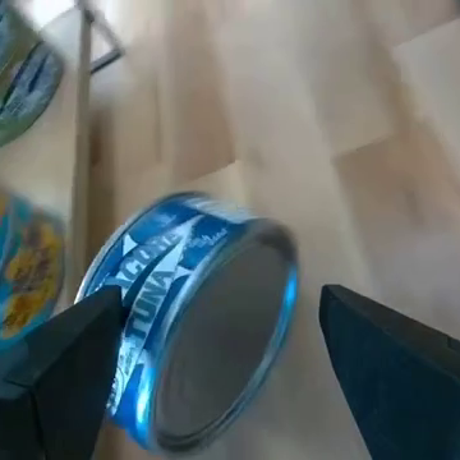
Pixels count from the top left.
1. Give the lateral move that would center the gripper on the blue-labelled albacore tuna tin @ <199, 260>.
7 mm to the left.
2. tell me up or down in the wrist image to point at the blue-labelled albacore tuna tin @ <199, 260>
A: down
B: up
B: up
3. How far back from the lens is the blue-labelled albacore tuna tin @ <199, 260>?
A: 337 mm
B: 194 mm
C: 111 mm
C: 111 mm
